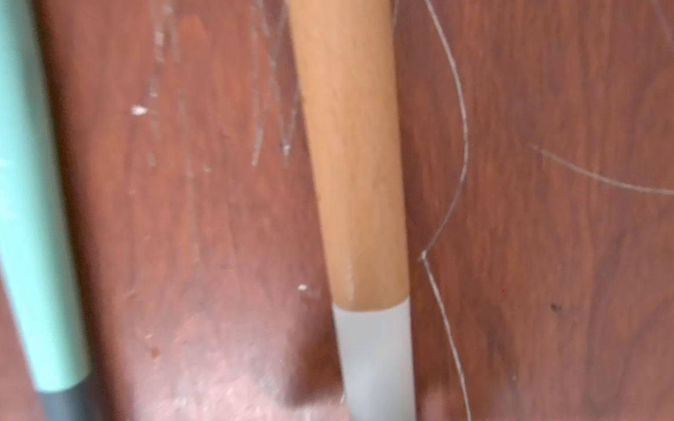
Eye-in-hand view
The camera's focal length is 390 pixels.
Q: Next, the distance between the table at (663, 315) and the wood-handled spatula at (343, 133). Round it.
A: About 8 centimeters
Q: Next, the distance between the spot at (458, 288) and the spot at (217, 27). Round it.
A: About 8 centimeters
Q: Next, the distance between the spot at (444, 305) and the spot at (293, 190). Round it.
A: About 4 centimeters
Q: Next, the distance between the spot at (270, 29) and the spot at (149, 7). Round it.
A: About 3 centimeters
